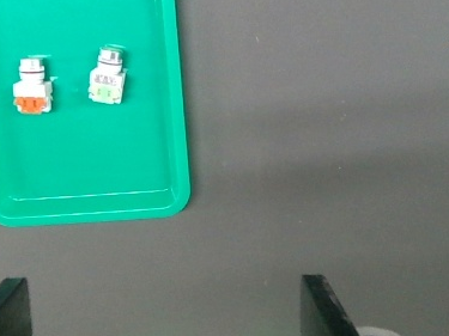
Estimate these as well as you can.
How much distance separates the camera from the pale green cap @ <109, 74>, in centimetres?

53.4 cm

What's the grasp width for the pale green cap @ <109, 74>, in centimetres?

4.1 cm

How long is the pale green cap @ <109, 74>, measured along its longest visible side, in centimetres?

6.3 cm

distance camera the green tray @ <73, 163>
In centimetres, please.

59.3 cm

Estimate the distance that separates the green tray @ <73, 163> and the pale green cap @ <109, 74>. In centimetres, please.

13.4 cm

